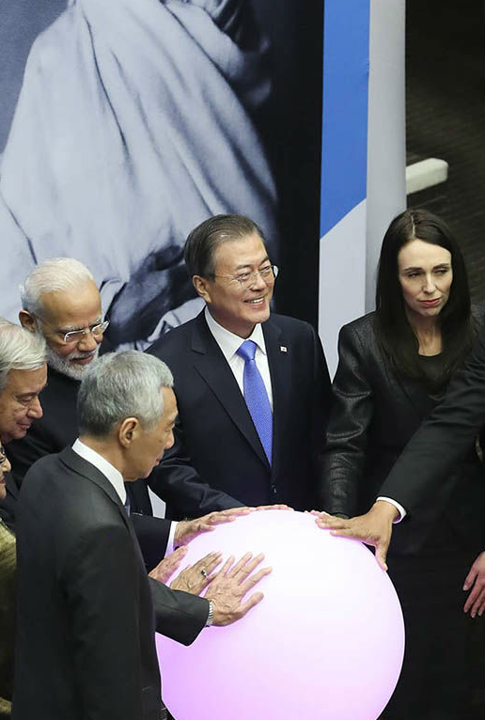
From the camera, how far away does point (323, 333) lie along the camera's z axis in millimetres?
10991

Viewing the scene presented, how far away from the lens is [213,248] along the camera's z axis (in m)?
8.43

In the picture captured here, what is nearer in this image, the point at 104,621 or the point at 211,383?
the point at 104,621

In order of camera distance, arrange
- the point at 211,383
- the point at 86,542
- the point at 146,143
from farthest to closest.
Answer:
the point at 146,143, the point at 211,383, the point at 86,542

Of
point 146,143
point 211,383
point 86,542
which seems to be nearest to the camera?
point 86,542

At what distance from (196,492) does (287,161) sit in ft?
8.94

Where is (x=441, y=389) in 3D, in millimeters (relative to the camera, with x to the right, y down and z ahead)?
(468, 70, 8546)

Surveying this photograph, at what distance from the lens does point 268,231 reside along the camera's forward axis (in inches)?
433

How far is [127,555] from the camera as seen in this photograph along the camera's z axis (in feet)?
22.1

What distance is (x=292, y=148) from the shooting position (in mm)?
10869

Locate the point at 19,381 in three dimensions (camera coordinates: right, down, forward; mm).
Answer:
(-464, 44, 7546)

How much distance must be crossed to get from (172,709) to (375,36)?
3.82m

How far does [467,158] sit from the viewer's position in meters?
17.2

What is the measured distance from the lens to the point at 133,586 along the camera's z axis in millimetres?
6744

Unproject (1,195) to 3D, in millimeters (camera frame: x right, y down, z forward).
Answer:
(-649, -441, 9757)

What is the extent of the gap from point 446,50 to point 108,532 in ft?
41.3

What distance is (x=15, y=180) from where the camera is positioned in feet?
32.2

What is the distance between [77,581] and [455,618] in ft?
7.07

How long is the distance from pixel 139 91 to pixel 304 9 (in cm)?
67

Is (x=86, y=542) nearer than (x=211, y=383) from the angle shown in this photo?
Yes

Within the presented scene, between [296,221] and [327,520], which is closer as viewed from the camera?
[327,520]

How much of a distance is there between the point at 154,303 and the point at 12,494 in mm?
2961

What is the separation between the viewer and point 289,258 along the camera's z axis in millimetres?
11036
